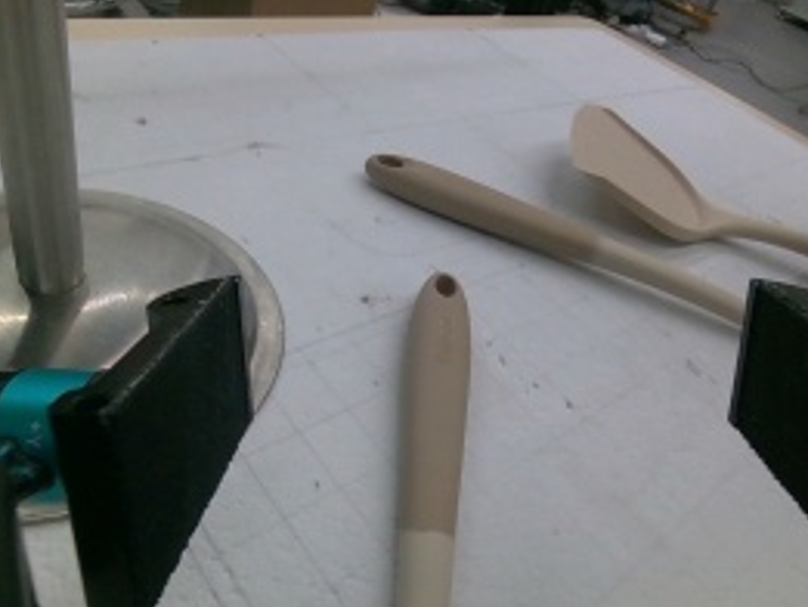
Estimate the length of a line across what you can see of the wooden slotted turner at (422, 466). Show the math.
Actual size ≈ 1.8 cm
Edges: (400, 465), (459, 468)
Apparent size = √((459 - 400)² + (468 - 465)²) = 59 px
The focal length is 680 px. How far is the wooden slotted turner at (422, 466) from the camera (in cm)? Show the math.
Depth = focal length × actual size / apparent size = 680 × 1.8 / 59 = 20.7 cm
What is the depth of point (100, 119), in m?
0.32
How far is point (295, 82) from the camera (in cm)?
41.0
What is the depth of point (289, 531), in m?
0.19
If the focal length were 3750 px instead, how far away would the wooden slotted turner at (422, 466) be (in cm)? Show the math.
Depth = focal length × actual size / apparent size = 3750 × 1.8 / 59 = 114.4 cm
